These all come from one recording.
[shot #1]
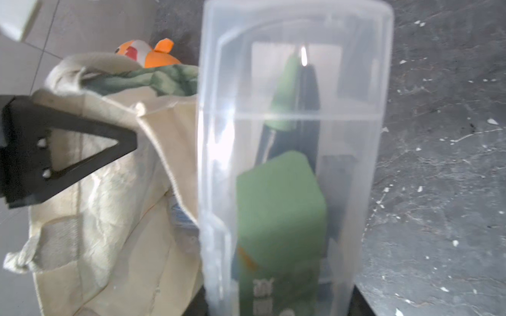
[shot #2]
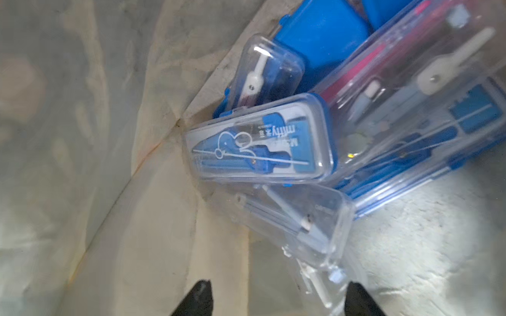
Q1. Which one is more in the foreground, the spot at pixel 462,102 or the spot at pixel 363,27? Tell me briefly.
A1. the spot at pixel 462,102

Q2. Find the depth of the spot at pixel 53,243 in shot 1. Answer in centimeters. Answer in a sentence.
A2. That's 24.2cm.

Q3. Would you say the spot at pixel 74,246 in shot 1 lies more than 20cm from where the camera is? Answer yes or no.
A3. Yes

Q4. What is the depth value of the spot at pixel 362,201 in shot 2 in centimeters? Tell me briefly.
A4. Estimated at 16.5cm.

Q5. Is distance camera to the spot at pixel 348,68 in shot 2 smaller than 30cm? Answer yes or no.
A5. Yes

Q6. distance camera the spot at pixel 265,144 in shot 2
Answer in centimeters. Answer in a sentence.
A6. It's about 15.9cm away.

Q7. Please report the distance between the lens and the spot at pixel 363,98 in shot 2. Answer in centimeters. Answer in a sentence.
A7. The camera is 14.2cm from the spot at pixel 363,98 in shot 2.

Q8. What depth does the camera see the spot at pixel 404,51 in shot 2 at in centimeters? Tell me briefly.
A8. 12.6cm from the camera.

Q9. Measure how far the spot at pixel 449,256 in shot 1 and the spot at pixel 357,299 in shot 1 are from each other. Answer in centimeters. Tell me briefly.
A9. About 27.7cm, straight-line.

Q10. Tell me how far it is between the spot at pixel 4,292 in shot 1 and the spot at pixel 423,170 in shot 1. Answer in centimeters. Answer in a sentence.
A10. It comes to 80.2cm.

